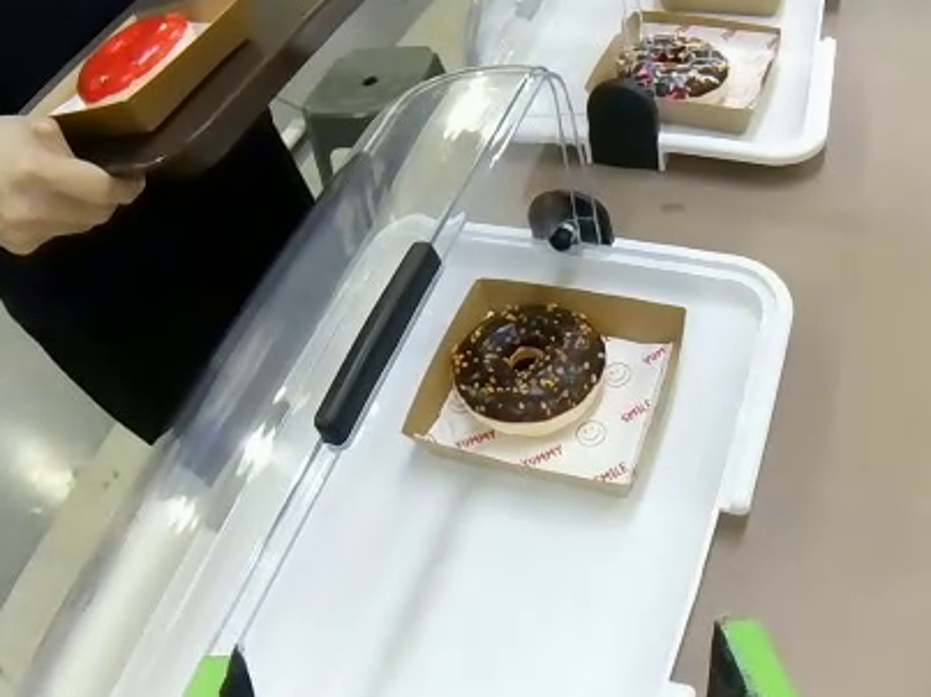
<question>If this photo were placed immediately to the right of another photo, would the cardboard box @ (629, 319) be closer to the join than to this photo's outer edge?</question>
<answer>no</answer>
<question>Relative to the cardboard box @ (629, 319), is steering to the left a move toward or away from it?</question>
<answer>away from</answer>
